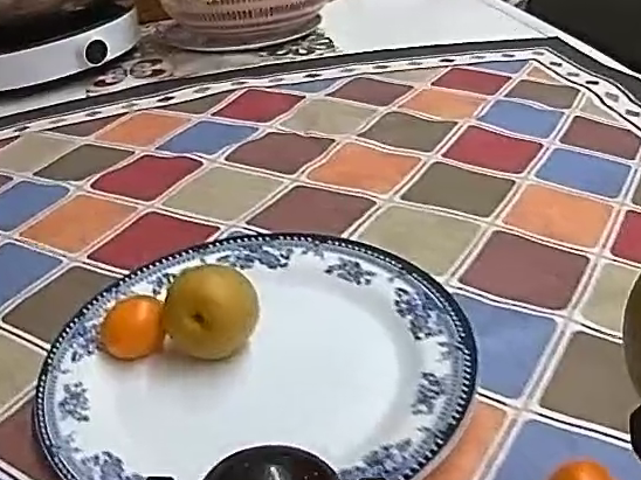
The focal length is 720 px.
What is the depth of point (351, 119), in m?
0.606
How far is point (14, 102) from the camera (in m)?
0.766
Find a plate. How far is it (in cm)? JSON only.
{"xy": [353, 369], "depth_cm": 35.6}
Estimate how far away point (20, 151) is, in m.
0.637
